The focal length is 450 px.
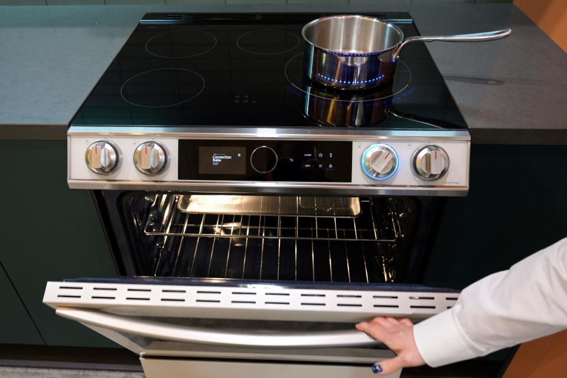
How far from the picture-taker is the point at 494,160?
3.29 ft

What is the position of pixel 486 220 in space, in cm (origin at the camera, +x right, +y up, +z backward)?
(51, -8, -112)

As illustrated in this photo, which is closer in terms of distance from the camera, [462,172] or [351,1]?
[462,172]

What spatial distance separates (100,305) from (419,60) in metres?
0.96

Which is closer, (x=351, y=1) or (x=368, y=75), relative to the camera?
(x=368, y=75)

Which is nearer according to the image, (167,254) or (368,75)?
(368,75)

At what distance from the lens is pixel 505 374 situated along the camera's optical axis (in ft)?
4.73

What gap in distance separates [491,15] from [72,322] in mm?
1626

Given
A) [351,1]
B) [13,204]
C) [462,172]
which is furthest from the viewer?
[351,1]

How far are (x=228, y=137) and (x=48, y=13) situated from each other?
0.94m

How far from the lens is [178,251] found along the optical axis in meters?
1.34

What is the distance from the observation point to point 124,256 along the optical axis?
1.15 meters

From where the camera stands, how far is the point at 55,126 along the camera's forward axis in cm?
96

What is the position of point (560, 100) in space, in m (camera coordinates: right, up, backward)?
(0.63, 0.20, -1.03)

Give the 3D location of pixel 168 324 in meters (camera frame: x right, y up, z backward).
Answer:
(-0.21, -0.25, -0.81)

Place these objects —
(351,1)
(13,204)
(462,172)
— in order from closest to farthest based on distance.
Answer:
1. (462,172)
2. (13,204)
3. (351,1)

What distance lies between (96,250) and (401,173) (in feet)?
2.68

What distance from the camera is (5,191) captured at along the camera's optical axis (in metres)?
1.10

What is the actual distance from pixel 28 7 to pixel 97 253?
891 mm

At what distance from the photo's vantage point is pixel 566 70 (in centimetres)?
114

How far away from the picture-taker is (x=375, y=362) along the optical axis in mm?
853

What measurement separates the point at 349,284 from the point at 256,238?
0.59 m

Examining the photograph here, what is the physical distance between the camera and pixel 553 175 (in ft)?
3.40
